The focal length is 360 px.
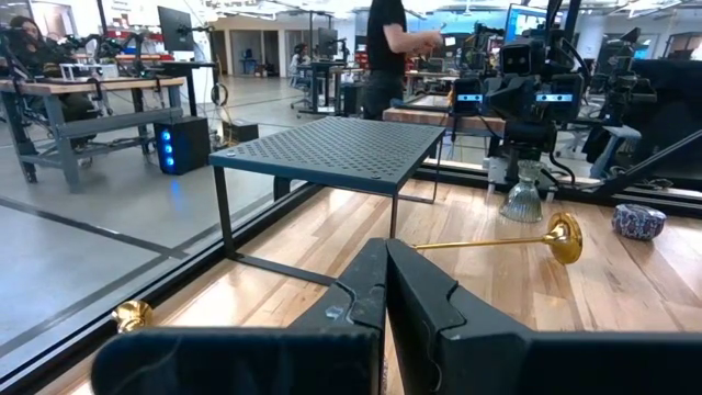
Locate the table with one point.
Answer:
(437, 115)

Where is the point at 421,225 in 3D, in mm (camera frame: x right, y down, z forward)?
(107, 38, 558)

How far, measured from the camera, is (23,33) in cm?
247.8

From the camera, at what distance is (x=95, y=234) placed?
2161 mm

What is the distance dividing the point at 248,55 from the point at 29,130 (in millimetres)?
2319

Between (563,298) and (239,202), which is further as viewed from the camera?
(239,202)

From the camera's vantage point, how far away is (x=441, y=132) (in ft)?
1.844

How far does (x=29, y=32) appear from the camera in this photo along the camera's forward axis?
2497 mm

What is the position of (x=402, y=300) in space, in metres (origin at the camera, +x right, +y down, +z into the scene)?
(0.011, 0.023, 0.081)

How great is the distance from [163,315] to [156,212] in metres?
2.428

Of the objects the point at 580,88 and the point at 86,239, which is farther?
the point at 86,239

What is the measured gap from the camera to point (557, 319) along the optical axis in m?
0.362

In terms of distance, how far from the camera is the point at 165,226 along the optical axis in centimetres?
228.3

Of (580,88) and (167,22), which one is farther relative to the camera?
(167,22)

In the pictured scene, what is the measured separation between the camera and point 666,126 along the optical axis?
1650 millimetres

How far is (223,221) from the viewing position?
44.2 centimetres

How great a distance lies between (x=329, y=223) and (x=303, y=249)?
86mm

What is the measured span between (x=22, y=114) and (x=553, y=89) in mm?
3933
